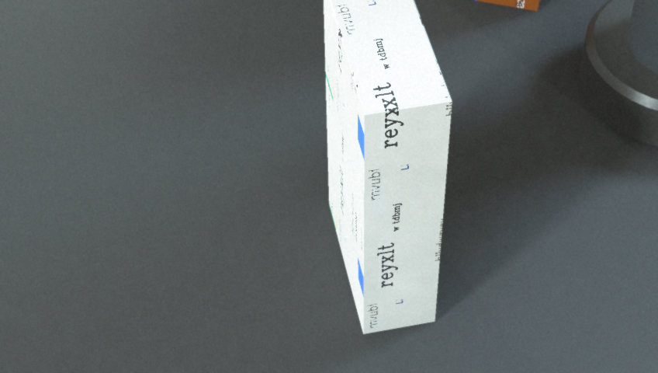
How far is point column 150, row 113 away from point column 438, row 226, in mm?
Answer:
232 millimeters
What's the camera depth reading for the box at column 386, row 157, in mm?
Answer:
544 millimeters
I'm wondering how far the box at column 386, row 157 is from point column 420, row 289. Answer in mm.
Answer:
102 millimeters
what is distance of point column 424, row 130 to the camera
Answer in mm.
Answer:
536 millimeters
